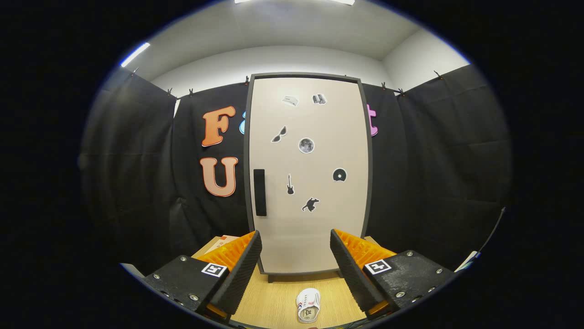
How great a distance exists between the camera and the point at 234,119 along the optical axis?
909 mm

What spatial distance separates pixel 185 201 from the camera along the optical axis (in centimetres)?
82.2

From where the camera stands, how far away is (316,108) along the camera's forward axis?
1.339ft

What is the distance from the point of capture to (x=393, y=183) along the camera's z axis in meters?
0.991

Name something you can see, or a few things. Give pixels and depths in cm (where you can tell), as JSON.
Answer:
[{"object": "tall beige shoe cabinet", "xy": [315, 220], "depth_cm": 41.7}, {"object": "black vertical handle", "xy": [259, 192], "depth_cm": 38.6}, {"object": "wooden table", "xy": [273, 301]}, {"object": "small white shoe", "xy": [308, 305]}]

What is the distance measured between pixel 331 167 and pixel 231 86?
3.608 feet

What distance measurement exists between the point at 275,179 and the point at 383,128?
105.0 cm

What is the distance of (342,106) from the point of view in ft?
1.349

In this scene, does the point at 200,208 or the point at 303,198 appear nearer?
the point at 303,198

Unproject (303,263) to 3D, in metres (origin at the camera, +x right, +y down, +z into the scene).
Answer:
(0.027, 0.368, 0.424)

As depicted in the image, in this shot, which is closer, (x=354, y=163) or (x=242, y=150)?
(x=354, y=163)

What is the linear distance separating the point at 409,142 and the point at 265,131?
3.939ft

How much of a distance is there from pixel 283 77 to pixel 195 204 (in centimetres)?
102.2

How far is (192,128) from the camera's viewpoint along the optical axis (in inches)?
35.28

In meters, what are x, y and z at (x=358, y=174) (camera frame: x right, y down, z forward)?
(0.189, 0.013, 0.417)

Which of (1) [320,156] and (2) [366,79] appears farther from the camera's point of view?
(2) [366,79]

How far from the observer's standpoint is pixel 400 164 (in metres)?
0.993

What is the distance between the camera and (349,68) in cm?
105.8
